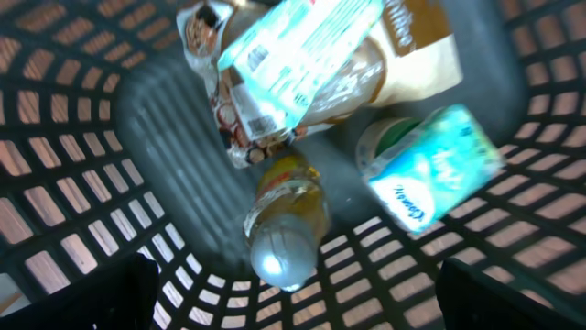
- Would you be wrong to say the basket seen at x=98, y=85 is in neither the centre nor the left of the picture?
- Yes
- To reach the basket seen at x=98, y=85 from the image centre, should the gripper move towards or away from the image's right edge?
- Away from
